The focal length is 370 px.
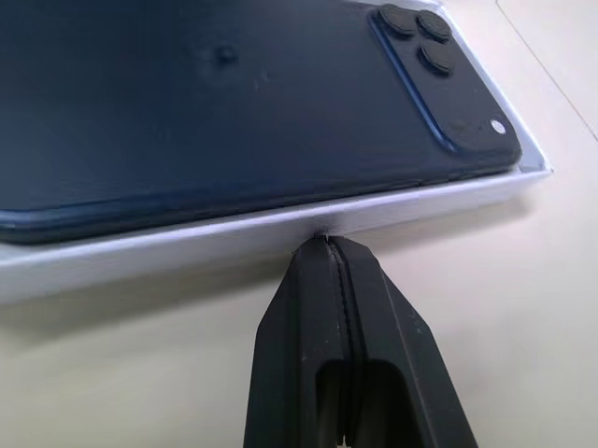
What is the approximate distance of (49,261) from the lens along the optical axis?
6.7cm

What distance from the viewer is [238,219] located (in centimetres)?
7.9

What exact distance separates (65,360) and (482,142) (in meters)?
0.13

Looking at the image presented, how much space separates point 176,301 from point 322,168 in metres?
0.05

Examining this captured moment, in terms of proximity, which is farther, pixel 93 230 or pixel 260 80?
pixel 260 80

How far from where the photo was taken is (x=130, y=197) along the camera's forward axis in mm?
70

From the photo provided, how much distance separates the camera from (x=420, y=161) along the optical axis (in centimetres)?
10.3

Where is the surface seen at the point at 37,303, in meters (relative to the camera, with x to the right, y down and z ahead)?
(-0.059, 0.018, 0.083)

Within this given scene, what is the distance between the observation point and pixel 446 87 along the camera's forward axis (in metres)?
0.12

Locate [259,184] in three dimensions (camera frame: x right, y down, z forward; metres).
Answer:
(-0.008, -0.008, 0.080)

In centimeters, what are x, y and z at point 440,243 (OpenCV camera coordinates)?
(5.1, 0.7, 12.8)

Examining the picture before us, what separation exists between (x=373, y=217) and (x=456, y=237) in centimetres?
4.7

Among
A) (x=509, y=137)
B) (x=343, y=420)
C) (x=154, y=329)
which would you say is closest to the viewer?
(x=343, y=420)

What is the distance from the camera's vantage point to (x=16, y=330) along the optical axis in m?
0.08

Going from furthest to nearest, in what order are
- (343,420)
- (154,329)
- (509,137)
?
(509,137) → (154,329) → (343,420)

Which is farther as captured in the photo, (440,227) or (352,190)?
(440,227)

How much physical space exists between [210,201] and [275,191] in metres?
0.01

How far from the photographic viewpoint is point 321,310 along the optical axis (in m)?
0.06

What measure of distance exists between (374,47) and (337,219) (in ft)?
0.22

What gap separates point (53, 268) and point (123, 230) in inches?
0.59

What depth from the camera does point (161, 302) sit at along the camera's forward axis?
9.2 centimetres

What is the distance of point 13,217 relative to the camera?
0.06 meters
